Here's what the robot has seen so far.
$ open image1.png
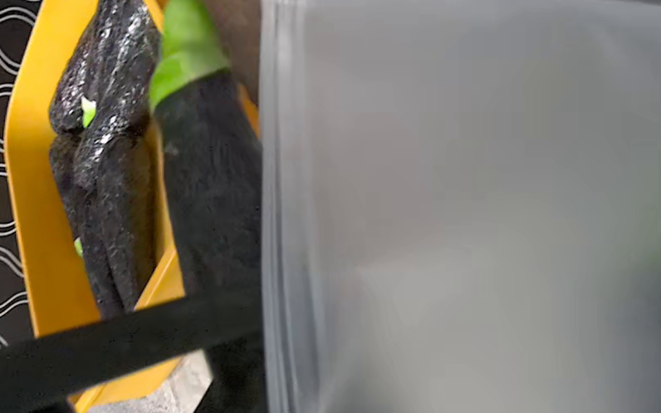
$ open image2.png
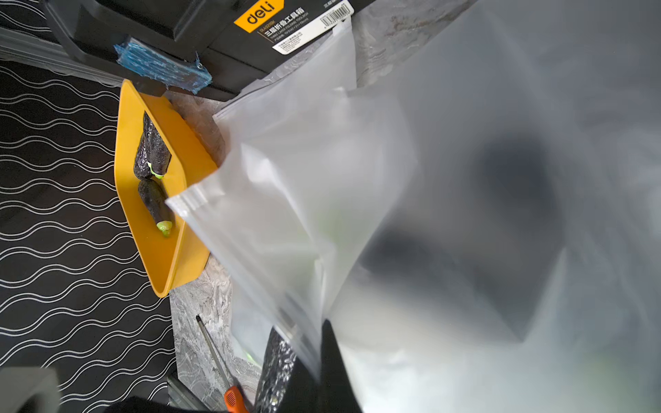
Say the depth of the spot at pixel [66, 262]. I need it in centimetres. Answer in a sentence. The camera is separated from the spot at pixel [66, 262] by 48.0 cm.
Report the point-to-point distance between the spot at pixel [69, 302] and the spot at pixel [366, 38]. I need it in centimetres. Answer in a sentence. Measured in 3D, the distance from the spot at pixel [69, 302] to the spot at pixel [366, 38] is 70.3 cm.
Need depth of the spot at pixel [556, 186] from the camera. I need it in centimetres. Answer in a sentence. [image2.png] Seen from the camera, the spot at pixel [556, 186] lies at a depth of 14.1 cm.
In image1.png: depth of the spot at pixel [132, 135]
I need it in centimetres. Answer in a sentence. As far as I can tell, the spot at pixel [132, 135] is 44.2 cm from the camera.
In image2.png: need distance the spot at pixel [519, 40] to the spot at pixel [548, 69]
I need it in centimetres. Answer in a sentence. distance from the spot at pixel [519, 40] to the spot at pixel [548, 69] is roughly 2.5 cm
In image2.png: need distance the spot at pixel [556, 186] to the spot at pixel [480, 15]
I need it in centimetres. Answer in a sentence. The segment joining the spot at pixel [556, 186] and the spot at pixel [480, 15] has a length of 11.7 cm.
